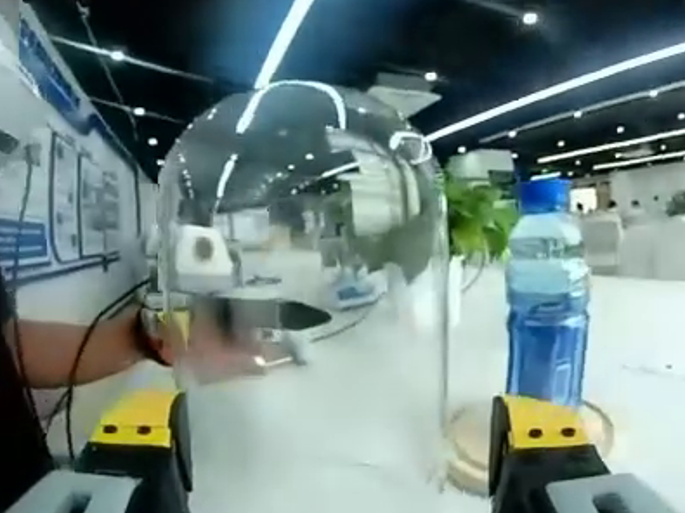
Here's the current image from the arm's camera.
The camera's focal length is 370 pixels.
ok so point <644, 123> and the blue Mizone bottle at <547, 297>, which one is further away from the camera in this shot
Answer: point <644, 123>
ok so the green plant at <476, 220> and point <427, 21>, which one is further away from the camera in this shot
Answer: point <427, 21>
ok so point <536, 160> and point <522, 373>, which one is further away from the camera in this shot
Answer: point <536, 160>
